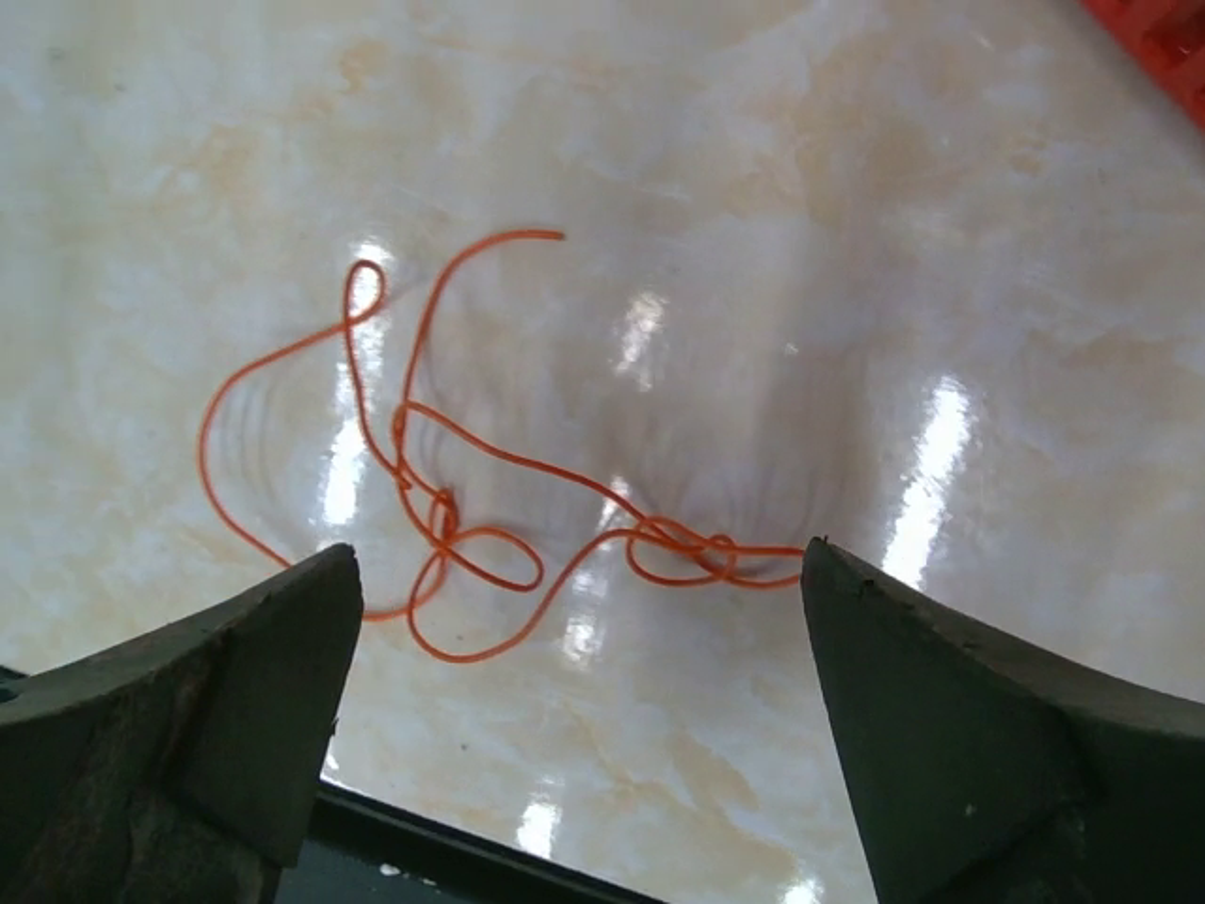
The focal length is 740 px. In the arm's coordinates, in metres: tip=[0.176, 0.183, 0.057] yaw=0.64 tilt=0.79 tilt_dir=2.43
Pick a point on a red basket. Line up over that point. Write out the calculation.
Red basket: pixel (1160, 32)
Spot straight below the gripper: (625, 515)
Offset right in the image: about 0.109 m
Offset up in the image: about 0.105 m
Image right, in the arm's axes = (cos(yaw), sin(yaw)) = (cos(0.64), sin(0.64)) = (0.802, 0.597)
Image up, in the arm's axes = (-sin(yaw), cos(yaw)) = (-0.597, 0.802)
Move = offset right * image right + offset up * image up = 0.109 * (0.802, 0.597) + 0.105 * (-0.597, 0.802) = (0.025, 0.149) m
Goal = tip + move = (0.176, 0.183) + (0.025, 0.149) = (0.201, 0.332) m
Length of the move = sqrt(0.025^2 + 0.149^2) = 0.151 m
Lined up already (within 0.02 m)? 0.151 >= 0.02, so no
